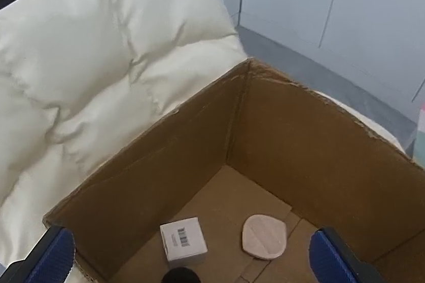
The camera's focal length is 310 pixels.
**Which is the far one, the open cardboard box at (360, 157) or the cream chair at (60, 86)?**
the cream chair

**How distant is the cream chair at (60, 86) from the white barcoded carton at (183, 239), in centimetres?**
24.8 centimetres

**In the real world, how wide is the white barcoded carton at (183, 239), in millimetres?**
52 millimetres

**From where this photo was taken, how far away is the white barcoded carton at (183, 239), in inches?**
15.1 inches

